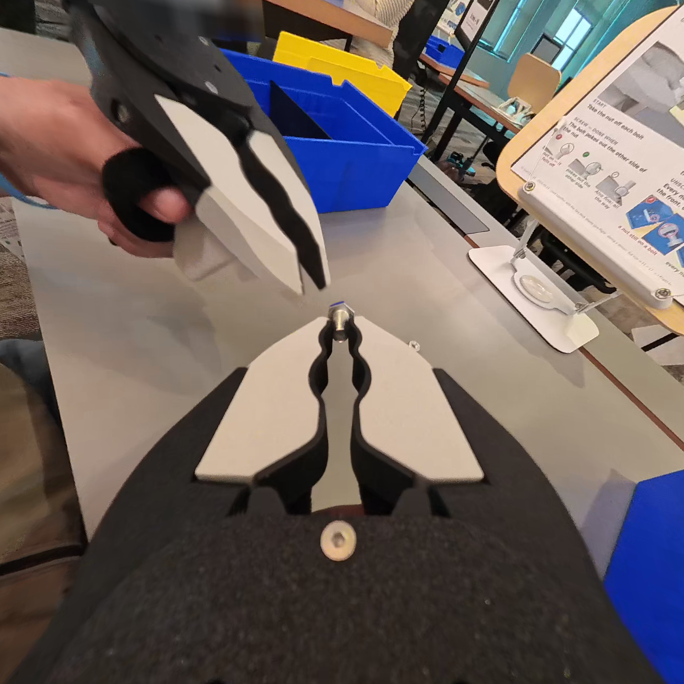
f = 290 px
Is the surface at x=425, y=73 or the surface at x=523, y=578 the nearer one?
the surface at x=523, y=578

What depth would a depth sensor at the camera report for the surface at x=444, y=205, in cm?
about 59.2 centimeters

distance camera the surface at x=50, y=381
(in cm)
about 30.9 centimeters

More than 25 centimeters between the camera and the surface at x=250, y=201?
nope

